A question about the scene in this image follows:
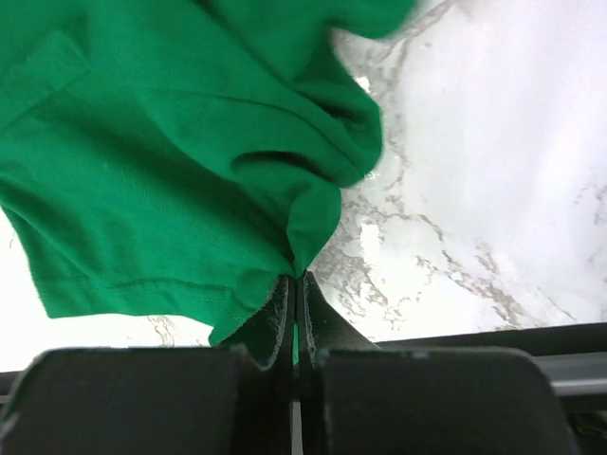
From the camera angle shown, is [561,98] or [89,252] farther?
[89,252]

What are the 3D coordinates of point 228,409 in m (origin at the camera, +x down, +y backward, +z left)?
(0.016, -0.032, 0.006)

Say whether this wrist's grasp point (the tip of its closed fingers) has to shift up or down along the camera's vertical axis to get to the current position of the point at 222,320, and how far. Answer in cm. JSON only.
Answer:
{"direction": "down", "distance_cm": 2.4}

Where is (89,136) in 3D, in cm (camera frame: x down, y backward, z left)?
(-3.8, -15.1, 8.7)

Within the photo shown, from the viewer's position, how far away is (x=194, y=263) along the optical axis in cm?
17.0

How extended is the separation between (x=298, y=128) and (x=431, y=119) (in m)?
0.05

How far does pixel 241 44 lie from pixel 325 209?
7.1 centimetres

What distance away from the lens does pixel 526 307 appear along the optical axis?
0.605 feet

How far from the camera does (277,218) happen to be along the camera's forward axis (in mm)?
159

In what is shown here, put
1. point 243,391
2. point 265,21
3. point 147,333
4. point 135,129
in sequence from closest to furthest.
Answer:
point 243,391
point 265,21
point 135,129
point 147,333

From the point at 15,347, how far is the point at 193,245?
0.432 ft

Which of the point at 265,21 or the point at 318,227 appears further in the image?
the point at 318,227

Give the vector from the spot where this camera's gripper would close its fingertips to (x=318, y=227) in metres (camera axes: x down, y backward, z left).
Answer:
(-0.021, -0.004, -0.009)

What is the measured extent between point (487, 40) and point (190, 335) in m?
0.19

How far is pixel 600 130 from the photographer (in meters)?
0.15

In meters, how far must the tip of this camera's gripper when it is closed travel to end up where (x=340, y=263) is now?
0.03

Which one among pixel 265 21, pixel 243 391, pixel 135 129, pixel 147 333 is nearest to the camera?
pixel 243 391

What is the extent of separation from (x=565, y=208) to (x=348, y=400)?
0.574ft

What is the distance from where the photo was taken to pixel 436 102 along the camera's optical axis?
14.6cm

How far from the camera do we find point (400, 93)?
0.14 metres

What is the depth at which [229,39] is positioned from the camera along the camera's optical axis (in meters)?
0.14

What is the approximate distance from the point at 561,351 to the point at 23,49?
11.26 inches

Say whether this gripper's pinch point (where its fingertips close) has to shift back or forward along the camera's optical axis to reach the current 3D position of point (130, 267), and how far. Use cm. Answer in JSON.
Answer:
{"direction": "forward", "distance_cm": 2.7}

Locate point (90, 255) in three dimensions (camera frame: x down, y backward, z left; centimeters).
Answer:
(1.3, -17.2, 9.9)

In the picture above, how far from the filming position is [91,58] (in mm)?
142

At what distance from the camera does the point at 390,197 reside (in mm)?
162

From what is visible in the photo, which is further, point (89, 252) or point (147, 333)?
point (147, 333)
